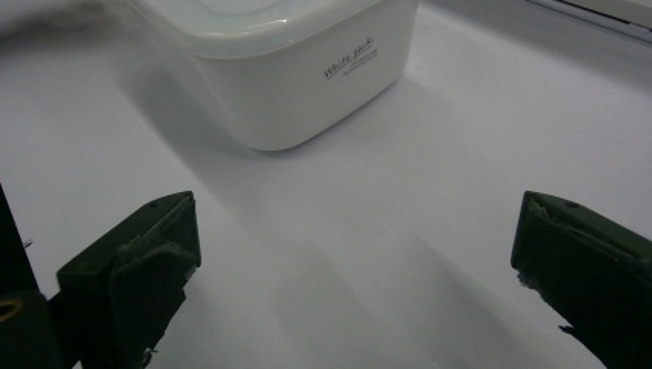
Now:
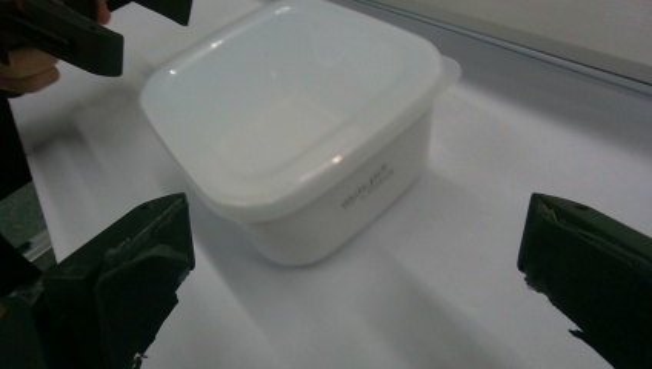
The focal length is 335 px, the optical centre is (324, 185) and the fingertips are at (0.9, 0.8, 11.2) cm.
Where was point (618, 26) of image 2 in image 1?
out of view
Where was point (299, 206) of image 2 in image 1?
[281, 51]
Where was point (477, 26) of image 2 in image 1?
out of view
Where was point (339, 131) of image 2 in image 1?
out of view
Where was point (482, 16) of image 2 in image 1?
out of view
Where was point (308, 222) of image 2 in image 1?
[286, 82]
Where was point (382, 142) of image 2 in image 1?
[370, 3]
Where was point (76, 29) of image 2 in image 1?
out of view
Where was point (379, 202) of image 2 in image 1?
[357, 94]
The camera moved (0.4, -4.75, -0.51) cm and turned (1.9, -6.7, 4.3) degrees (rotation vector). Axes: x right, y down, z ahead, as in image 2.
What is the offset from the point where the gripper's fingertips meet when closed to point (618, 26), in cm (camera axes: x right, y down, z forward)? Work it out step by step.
Same point in image 1: out of view, so can't triangulate
Depth ~ 18.5 cm
Right of the camera ~ 16.4 cm
Down from the camera ~ -8.8 cm
From the fingertips = (right, down, depth) - fingertips = (16.4, -8.8, 18.5) - (0.9, 0.8, 11.2) = (15.5, -9.6, 7.3) cm
Would closing now pinch that exact spot? no
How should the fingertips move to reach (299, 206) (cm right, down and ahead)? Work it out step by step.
Same point in image 1: (281, 51)
Lens distortion: small
With the camera's turn undone = (281, 51) rotated by (-1.9, 6.7, -4.3) degrees = (311, 67)
Disparity in y = 67 - 206 = -139 px
Pixels from centre = 67 - 185 = -118 px
Depth = (focal length * move down - pixels from centre * move ahead) / disparity = (335 * (-4.75) - (-118) * (-0.51)) / (-139) = (-1591.25 - 60.18) / (-139) = -1651.43 / (-139) = 11.9 cm
Right of the camera = (x - centre x) * depth / focal length = (299 - 324) * 11.9 / 335 = -0.9 cm
Down from the camera = (y - centre y) * depth / focal length = (206 - 185) * 11.9 / 335 = 0.7 cm
From the fingertips = (right, down, depth) - fingertips = (-0.9, 0.7, 11.9) - (0.9, 0.8, 11.2) = (-1.8, -0.1, 0.7) cm
Would closing now pinch that exact spot? maybe
